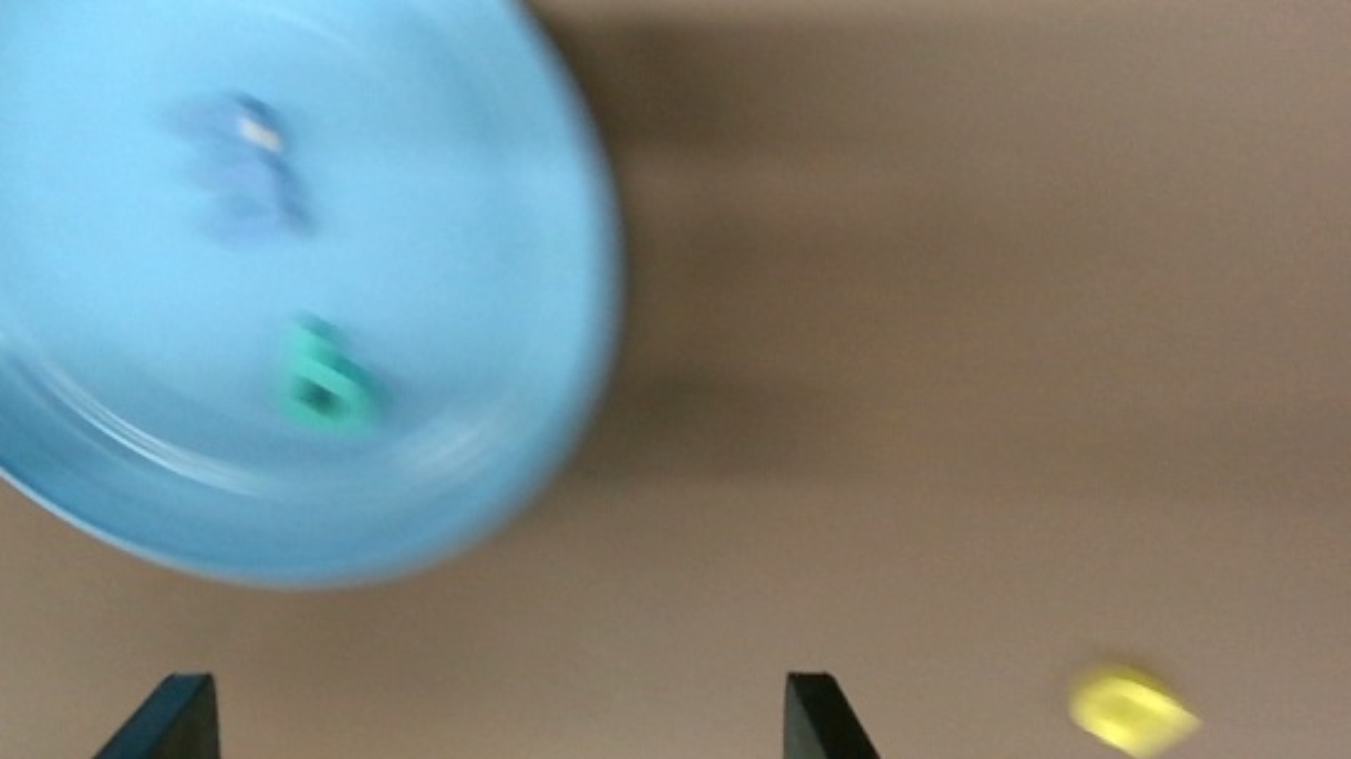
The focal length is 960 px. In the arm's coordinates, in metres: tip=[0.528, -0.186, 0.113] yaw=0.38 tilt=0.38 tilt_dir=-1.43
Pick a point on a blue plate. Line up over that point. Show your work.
Blue plate: at (214, 184)
Where the gripper would land: (558, 405)
Offset right in the picture ≈ -0.091 m
Offset up in the picture ≈ 0.053 m
Picture right, in the arm's axes = (cos(yaw), sin(yaw)) = (cos(0.38), sin(0.38)) = (0.929, 0.371)
Picture up, in the arm's axes = (-sin(yaw), cos(yaw)) = (-0.371, 0.929)
Move = offset right · picture right + offset up · picture up = -0.091 · (0.929, 0.371) + 0.053 · (-0.371, 0.929) = (-0.104, 0.015) m
Target = tip + move = (0.528, -0.186) + (-0.104, 0.015) = (0.424, -0.171) m
Length of the move = √((-0.104)² + 0.015²) = 0.105 m
Already lined up (within 0.02 m)? 0.105 ≥ 0.02, so no
